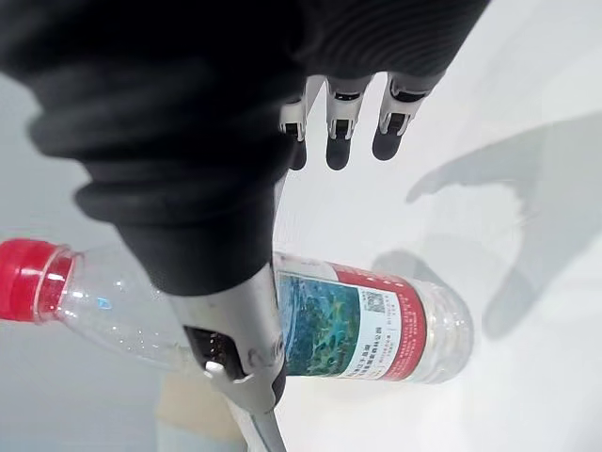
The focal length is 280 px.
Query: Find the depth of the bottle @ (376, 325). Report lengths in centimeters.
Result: I'd estimate 12.9cm.
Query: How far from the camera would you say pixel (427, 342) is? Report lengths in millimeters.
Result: 138mm, roughly.
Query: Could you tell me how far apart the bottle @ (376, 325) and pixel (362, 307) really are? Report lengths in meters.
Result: Just about 0.011m.
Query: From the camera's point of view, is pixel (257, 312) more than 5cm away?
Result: yes
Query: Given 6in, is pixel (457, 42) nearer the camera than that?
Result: yes
